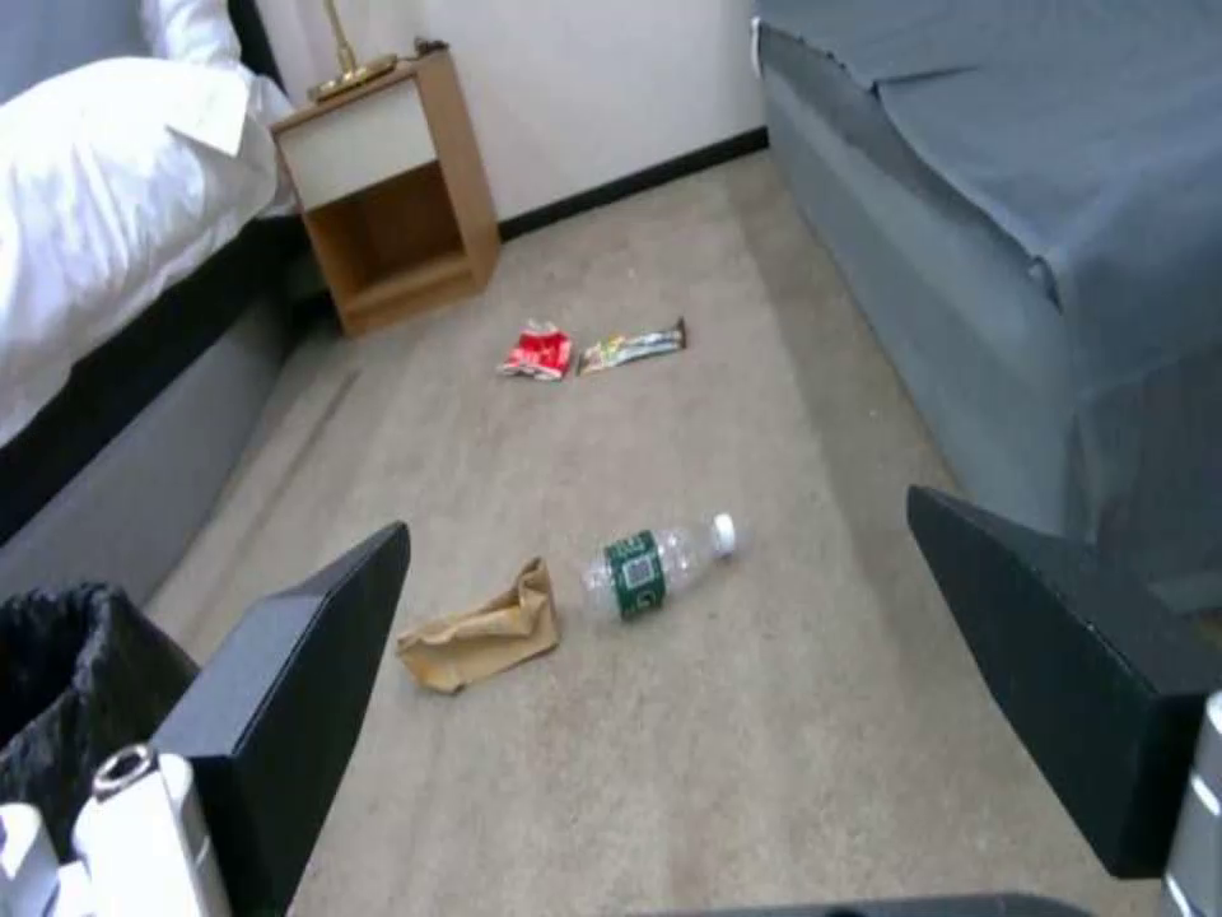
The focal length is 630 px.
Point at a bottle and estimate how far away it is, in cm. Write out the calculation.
Pixel: (642, 568)
Edge pixels: (586, 598), (735, 528)
Apparent size = √((735 - 586)² + (598 - 528)²) = 165 px
Actual size ≈ 17.7 cm
Depth = focal length × actual size / apparent size = 630 × 17.7 / 165 = 67.6 cm
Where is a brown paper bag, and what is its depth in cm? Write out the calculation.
Pixel: (456, 651)
Edge pixels: (414, 677), (552, 598)
Apparent size = √((552 - 414)² + (677 - 598)²) = 159 px
Actual size ≈ 17.1 cm
Depth = focal length × actual size / apparent size = 630 × 17.1 / 159 = 67.8 cm
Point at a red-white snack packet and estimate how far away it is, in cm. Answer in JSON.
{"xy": [541, 354], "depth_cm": 122.0}
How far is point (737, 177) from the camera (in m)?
1.71
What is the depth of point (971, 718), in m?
0.52
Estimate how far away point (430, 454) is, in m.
1.13
